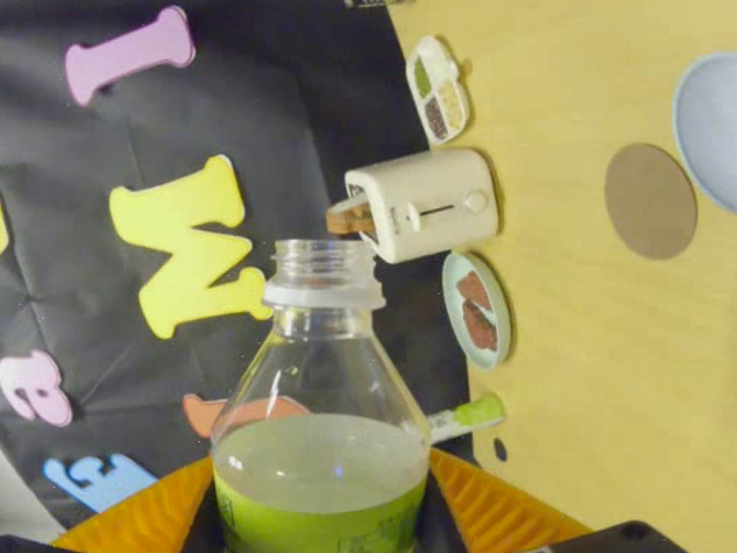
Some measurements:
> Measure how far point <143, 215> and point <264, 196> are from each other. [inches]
9.5 in.
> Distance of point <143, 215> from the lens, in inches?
29.4 in.
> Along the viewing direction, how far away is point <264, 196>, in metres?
0.762 m.
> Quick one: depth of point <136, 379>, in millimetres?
840 mm.
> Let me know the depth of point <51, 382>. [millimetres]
805 mm.
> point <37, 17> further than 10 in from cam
Yes.
